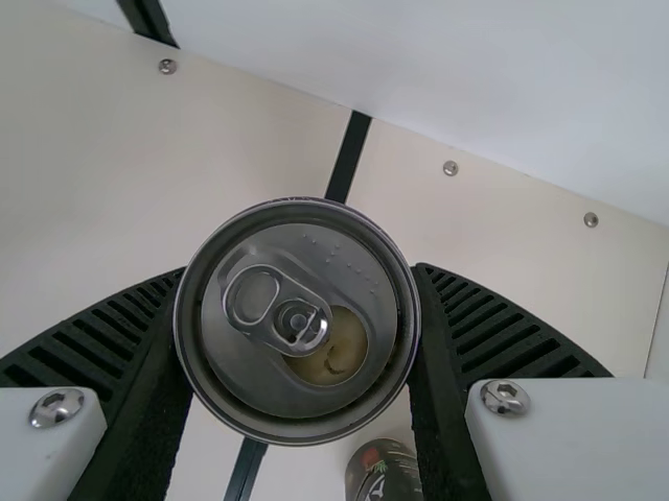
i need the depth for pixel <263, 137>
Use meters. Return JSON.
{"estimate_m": 0.344}

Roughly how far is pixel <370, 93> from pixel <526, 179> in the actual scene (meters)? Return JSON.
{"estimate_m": 0.163}

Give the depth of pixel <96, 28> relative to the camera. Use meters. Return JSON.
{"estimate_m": 0.337}

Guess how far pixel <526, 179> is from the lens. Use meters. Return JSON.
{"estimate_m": 0.369}

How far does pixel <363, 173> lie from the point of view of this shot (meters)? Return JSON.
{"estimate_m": 0.351}

